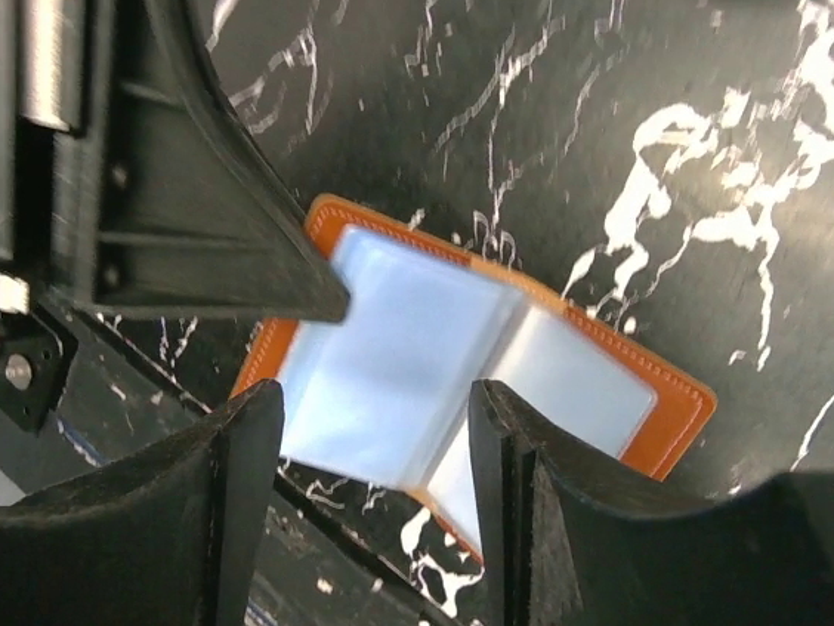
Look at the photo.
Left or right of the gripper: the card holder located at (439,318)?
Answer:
right
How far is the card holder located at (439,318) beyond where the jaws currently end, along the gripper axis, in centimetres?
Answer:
5.1 centimeters
